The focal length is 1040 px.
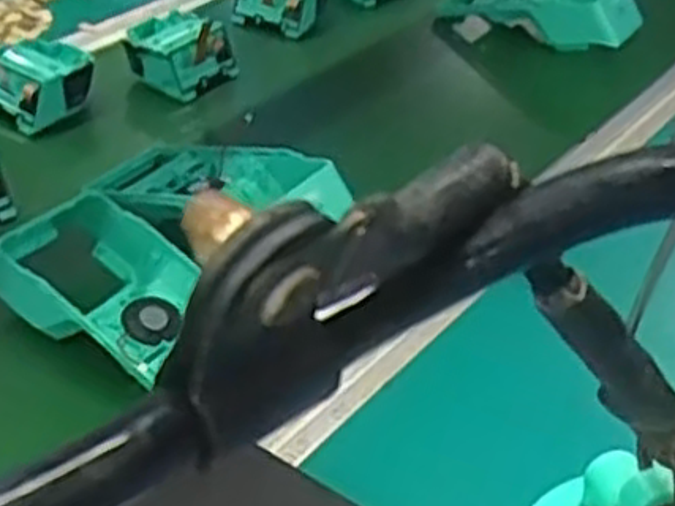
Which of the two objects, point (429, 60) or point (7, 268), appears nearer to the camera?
point (7, 268)

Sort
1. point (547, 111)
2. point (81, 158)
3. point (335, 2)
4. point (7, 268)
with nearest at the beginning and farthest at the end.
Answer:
point (7, 268) → point (81, 158) → point (547, 111) → point (335, 2)

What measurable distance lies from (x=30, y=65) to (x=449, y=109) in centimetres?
35.9

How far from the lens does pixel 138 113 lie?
0.86 m

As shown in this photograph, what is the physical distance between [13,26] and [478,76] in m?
0.41

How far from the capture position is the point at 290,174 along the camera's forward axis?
0.70m

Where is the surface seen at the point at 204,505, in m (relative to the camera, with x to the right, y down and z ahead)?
(-0.059, 0.112, 0.458)

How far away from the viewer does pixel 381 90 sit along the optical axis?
3.094 ft

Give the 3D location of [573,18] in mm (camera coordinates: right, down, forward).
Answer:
(221, -220, 974)

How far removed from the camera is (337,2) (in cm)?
101.9

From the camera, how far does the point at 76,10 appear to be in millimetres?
999

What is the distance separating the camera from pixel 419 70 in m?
0.93

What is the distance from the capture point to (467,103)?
0.92 metres

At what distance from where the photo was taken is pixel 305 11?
97.2cm

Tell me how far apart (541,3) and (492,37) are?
0.08 meters

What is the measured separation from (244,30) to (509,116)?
26.0 centimetres

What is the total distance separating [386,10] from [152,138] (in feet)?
0.98

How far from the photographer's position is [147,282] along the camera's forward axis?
2.046 feet

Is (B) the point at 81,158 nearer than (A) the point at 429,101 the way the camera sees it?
Yes

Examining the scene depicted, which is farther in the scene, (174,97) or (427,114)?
(427,114)

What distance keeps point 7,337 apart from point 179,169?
0.18m

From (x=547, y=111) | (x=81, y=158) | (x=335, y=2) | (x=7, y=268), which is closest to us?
(x=7, y=268)

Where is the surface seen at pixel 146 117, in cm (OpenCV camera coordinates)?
(-15.6, -11.1, 85.5)
